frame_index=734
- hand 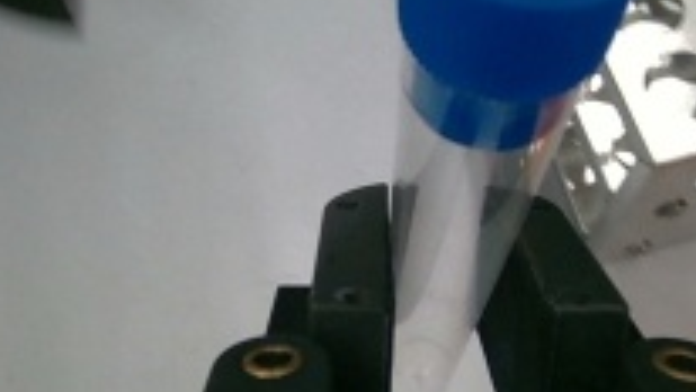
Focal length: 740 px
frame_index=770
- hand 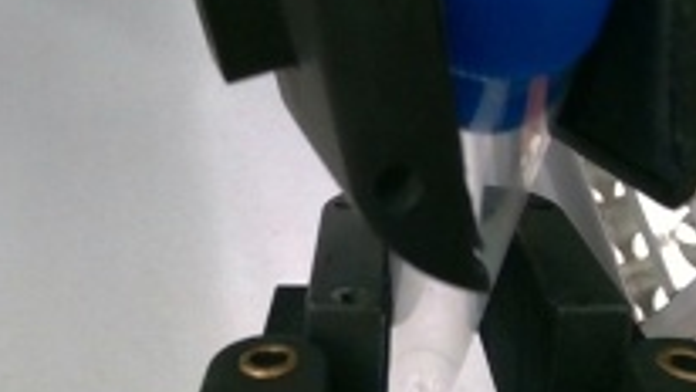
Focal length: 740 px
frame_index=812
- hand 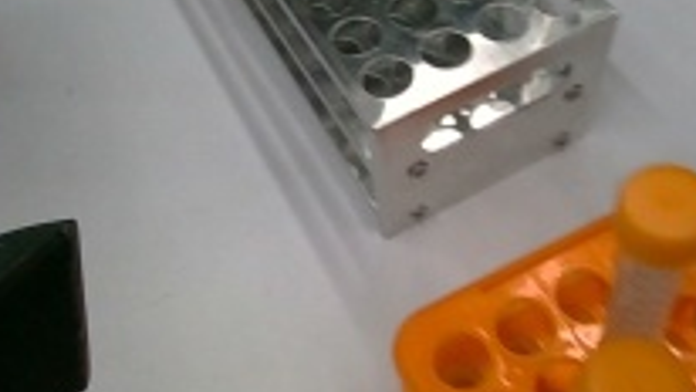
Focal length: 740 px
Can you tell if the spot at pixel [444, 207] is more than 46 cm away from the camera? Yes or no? no
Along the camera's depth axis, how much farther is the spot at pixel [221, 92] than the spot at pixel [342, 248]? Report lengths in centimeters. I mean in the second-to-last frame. 18.2 cm
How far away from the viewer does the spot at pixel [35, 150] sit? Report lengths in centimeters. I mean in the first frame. 26.5 cm
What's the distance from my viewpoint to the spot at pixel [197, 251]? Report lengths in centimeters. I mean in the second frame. 24.3 cm
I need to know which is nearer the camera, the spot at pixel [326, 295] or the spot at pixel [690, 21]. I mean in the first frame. the spot at pixel [326, 295]
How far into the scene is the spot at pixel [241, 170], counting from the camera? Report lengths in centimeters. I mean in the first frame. 25.5 cm
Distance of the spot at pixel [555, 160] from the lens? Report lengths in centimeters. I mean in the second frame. 24.6 cm
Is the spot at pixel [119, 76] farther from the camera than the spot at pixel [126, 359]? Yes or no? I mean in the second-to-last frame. yes
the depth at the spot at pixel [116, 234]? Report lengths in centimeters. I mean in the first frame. 24.9 cm
